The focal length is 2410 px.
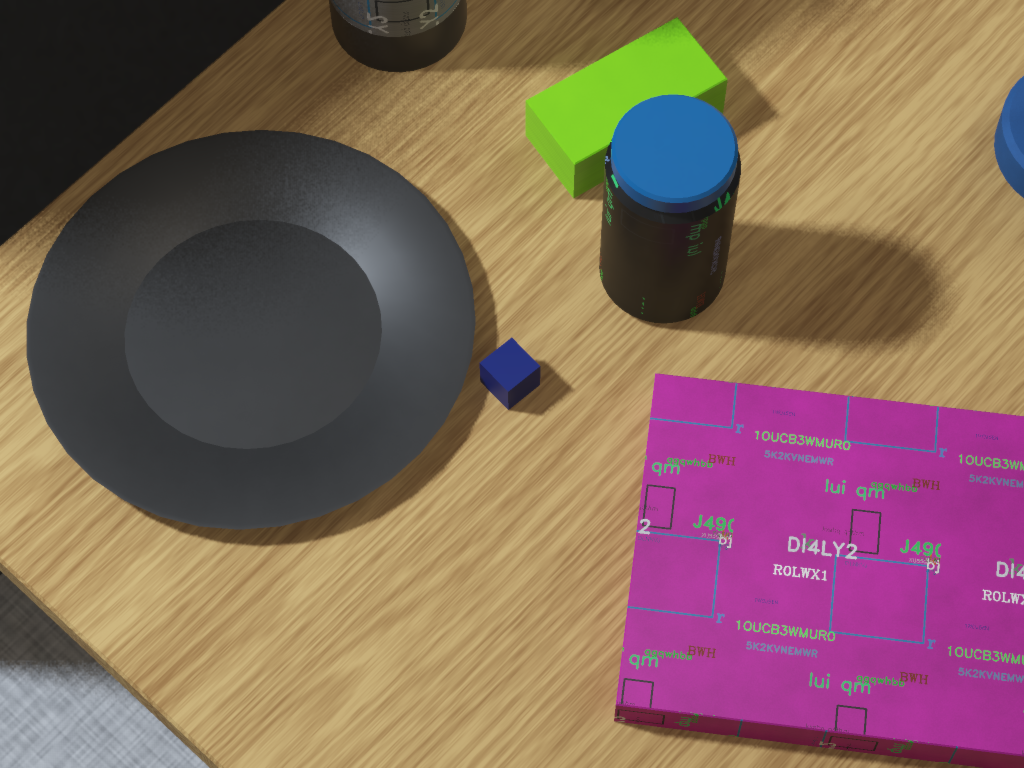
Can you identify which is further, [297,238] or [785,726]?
[297,238]

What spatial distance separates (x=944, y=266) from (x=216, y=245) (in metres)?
0.447

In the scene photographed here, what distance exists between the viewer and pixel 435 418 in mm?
1416

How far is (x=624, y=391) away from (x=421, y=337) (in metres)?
0.126

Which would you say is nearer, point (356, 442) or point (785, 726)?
point (785, 726)

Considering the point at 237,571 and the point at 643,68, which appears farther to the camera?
the point at 643,68

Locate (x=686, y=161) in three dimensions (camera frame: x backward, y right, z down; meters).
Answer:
(-1.341, 0.097, -0.124)

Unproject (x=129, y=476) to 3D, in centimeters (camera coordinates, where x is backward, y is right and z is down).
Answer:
(-140.3, -22.2, 5.4)

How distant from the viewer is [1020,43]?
1548 mm

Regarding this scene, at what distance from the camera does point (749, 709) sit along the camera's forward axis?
4.342ft

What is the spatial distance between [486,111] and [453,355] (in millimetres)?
182

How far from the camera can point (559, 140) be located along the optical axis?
147.0 centimetres

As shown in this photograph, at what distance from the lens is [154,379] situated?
1442 millimetres

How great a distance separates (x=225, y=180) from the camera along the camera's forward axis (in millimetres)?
1494

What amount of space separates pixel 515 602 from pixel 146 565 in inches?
8.45

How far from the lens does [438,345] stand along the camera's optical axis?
1.441 m

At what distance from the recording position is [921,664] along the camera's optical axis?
1334mm
